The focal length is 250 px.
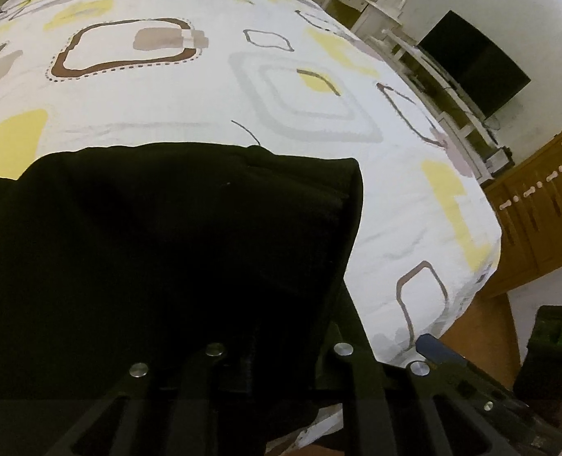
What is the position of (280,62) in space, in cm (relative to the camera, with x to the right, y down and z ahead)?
(0.0, -29.7, 37.9)

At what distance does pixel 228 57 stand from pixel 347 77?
28.2 cm

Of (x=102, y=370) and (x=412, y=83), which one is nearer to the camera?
(x=102, y=370)

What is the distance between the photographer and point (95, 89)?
7.78 inches

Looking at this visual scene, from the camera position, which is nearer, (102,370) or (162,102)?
(102,370)

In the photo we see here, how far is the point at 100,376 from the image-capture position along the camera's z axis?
92mm

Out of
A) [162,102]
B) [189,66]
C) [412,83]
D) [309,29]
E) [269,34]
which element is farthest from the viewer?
[412,83]

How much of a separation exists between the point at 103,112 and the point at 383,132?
429mm

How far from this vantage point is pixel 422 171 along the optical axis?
408mm

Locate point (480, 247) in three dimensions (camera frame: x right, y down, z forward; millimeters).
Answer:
(431, 38, 413)

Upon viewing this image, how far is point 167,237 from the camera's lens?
0.400 feet

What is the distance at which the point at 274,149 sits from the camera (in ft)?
0.848

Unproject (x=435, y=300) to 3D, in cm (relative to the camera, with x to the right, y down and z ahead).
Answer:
(20.0, 9.2, 26.9)

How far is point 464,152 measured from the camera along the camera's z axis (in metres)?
1.213

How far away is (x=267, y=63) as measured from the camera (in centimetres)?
35.8

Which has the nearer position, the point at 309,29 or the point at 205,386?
the point at 205,386

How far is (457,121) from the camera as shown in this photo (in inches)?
48.48

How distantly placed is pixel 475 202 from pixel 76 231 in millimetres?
757

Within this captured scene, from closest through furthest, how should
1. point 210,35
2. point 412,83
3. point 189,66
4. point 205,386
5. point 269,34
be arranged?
point 205,386, point 189,66, point 210,35, point 269,34, point 412,83

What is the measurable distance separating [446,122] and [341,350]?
1747 mm

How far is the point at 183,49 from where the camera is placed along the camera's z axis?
0.293 m

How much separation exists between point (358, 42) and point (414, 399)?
112.3 cm

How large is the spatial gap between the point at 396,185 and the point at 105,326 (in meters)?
0.372
